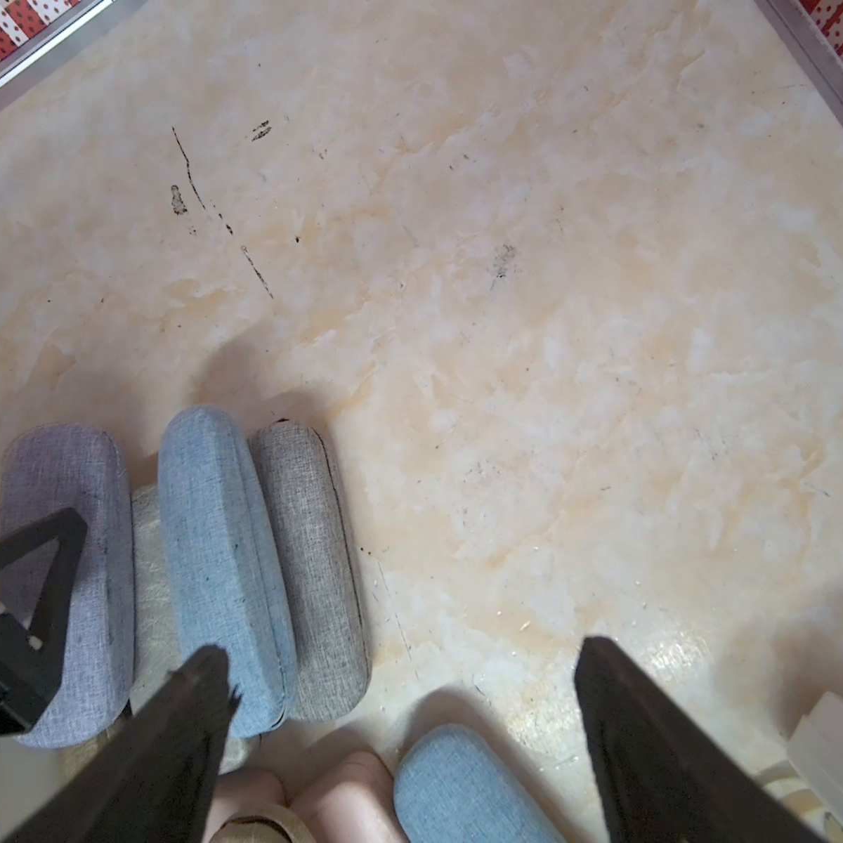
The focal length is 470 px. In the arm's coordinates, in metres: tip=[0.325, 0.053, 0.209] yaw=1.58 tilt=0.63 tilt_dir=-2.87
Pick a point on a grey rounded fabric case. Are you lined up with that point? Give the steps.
Grey rounded fabric case: at (294, 469)
Going straight down, the gripper lands at: (463, 554)
Gap right in the image ≈ -0.096 m
Gap up in the image ≈ 0.047 m
Image right, in the arm's axes = (cos(yaw), sin(yaw)) = (cos(1.58), sin(1.58)) = (-0.009, 1.000)
Image up, in the arm's axes = (-sin(yaw), cos(yaw)) = (-1.000, -0.009)
Move = gap right × image right + gap up × image up = -0.096 × (-0.009, 1.000) + 0.047 × (-1.000, -0.009) = (-0.046, -0.096) m
New position = tip + move = (0.325, 0.053) + (-0.046, -0.096) = (0.279, -0.043) m
Length of the move = √((-0.046)² + (-0.096)²) = 0.106 m
Lined up (within 0.02 m)? 0.106 ≥ 0.02, so no
